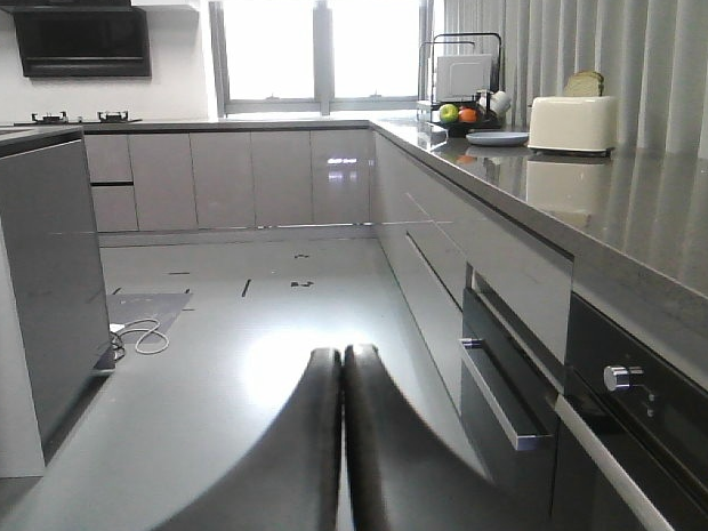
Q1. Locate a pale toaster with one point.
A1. [571, 121]

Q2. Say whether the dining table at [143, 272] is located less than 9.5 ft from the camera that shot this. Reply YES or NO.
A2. I don't see the dining table anywhere in the frame.

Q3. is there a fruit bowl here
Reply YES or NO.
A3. YES

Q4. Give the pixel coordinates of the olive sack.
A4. I don't see an olive sack.

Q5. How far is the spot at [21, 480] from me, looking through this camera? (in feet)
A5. about 5.0 ft

